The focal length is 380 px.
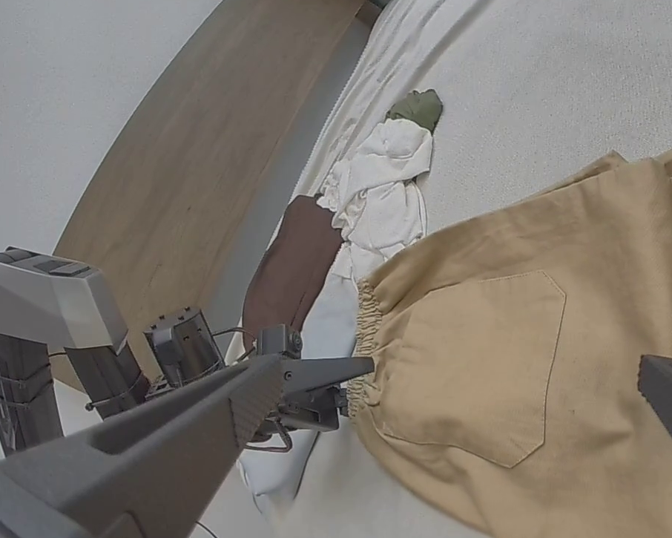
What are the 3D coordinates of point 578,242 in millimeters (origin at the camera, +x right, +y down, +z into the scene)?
(138, -10, 195)

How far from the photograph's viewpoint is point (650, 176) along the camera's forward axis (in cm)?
15.0

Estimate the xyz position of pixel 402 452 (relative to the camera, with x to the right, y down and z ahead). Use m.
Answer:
(0.041, 0.134, 0.278)

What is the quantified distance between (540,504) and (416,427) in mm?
93

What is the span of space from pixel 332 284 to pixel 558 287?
0.358m

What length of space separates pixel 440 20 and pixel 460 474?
2.433 ft

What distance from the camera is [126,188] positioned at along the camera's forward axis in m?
0.962

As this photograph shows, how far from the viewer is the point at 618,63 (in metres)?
0.221

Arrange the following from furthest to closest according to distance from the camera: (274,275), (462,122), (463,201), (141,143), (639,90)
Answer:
(141,143)
(274,275)
(462,122)
(463,201)
(639,90)

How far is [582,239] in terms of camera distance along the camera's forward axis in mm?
193

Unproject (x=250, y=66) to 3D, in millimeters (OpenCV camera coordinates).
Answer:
(-282, -574, 1066)

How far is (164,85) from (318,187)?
22.24 inches

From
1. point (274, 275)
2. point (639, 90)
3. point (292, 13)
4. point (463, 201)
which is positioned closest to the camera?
point (639, 90)

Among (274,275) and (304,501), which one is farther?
(274,275)

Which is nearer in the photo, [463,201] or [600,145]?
[600,145]

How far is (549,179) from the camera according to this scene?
0.267 meters

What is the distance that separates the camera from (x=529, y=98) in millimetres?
318

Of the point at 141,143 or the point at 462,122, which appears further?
the point at 141,143

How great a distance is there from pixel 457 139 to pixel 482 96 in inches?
2.41

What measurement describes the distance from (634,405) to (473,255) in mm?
161

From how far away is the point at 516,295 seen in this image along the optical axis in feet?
0.763

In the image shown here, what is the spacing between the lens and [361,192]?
1.616 ft

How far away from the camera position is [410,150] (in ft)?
1.547
